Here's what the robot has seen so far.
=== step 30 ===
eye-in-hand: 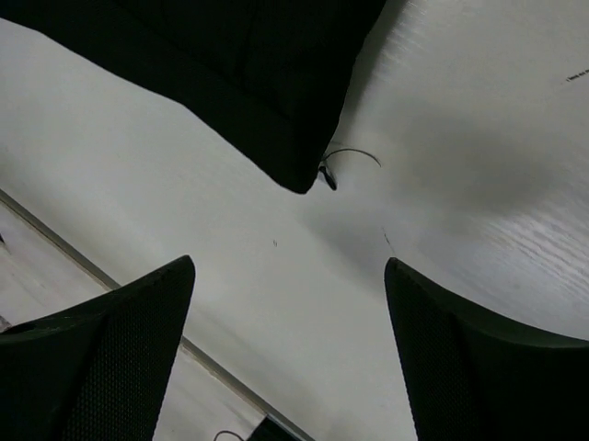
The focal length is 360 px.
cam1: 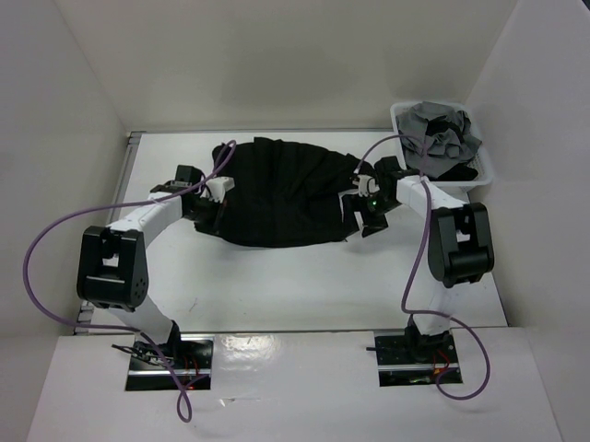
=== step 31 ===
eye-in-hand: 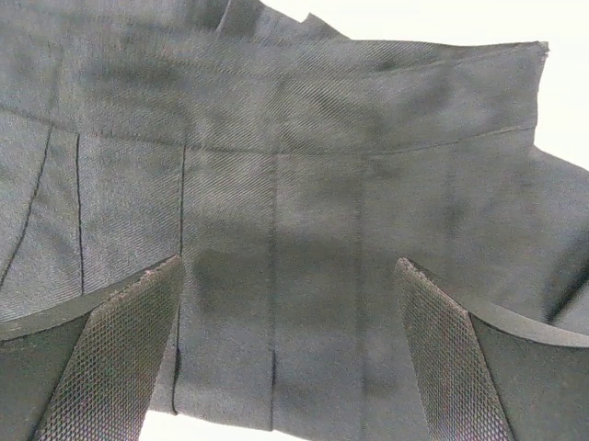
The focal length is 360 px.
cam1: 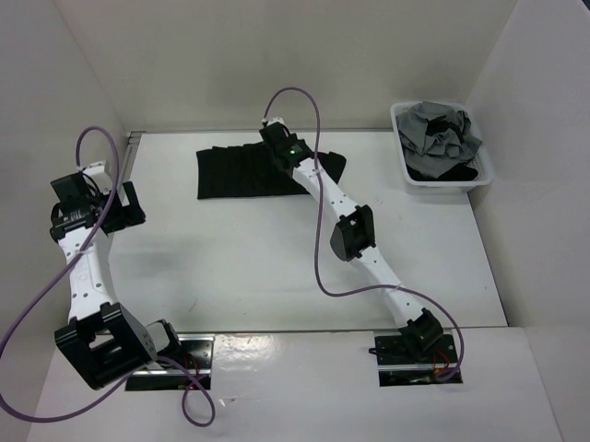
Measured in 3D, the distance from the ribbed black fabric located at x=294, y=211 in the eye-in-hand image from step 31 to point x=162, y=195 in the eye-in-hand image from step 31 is 63 millimeters.
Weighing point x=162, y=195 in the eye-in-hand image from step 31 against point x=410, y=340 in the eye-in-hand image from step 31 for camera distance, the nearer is point x=410, y=340 in the eye-in-hand image from step 31.
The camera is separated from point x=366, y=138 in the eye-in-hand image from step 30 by 155 millimeters.
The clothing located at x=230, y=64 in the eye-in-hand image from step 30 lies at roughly 155 millimeters from the camera.
